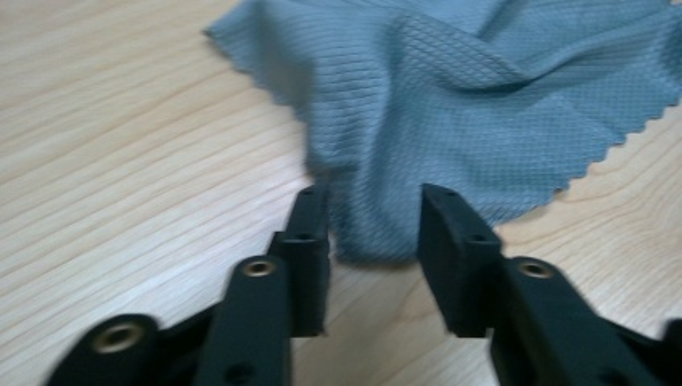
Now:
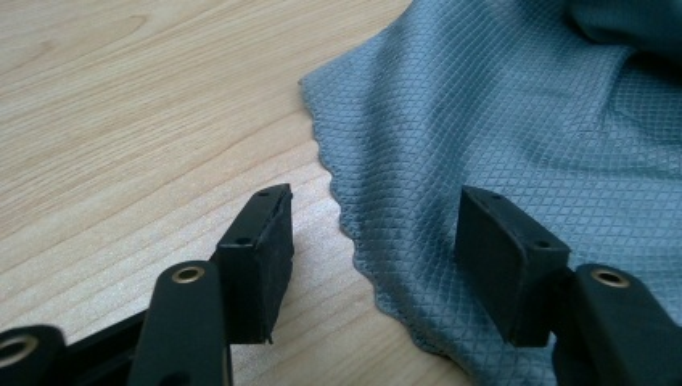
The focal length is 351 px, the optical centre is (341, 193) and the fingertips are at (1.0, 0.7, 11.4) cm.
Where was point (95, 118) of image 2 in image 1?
[36, 79]
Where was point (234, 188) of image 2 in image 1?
[165, 135]
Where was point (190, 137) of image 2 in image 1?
[126, 94]
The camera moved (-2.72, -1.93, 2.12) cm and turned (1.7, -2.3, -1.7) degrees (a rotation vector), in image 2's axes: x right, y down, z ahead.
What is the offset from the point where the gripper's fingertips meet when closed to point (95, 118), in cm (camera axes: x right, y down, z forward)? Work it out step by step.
In image 1: (36, 79)
Lens distortion: small
Corrected for the turn = (36, 79) rotated by (-1.7, 2.3, 1.7) degrees = (66, 86)
Disparity in y = 86 - 118 = -32 px
Pixels from centre = 86 - 193 = -107 px
Depth = (focal length · move down - pixels from centre · move ahead) / disparity = (351 · (-1.93) - (-107) · 2.12) / (-32) = (-677.43 - (-226.84)) / (-32) = -450.59 / (-32) = 14.1 cm
Right of the camera = (x - centre x) · depth / focal length = (95 - 341) · 14.1 / 351 = -9.9 cm
Down from the camera = (y - centre y) · depth / focal length = (118 - 193) · 14.1 / 351 = -3.0 cm
From the fingertips = (right, down, depth) - fingertips = (-9.9, -3.0, 14.1) - (1.0, 0.7, 11.4) = (-10.9, -3.7, 2.7) cm
Between the fingers? no
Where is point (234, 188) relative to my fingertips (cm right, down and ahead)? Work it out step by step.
In image 1: (165, 135)
Lens distortion: small
Corrected for the turn = (165, 135) rotated by (-1.7, 2.3, 1.7) degrees = (185, 142)
Disparity in x = 185 - 234 = -49 px
Pixels from centre = 185 - 341 = -156 px
Depth = (focal length · move right - pixels from centre · move ahead) / disparity = (351 · (-2.72) - (-156) · 2.12) / (-49) = (-954.72 - (-330.72)) / (-49) = -624 / (-49) = 12.7 cm
Right of the camera = (x - centre x) · depth / focal length = (234 - 341) · 12.7 / 351 = -3.9 cm
Down from the camera = (y - centre y) · depth / focal length = (188 - 193) · 12.7 / 351 = -0.2 cm
From the fingertips = (right, down, depth) - fingertips = (-3.9, -0.2, 12.7) - (1.0, 0.7, 11.4) = (-4.9, -0.9, 1.3) cm
Between the fingers? no
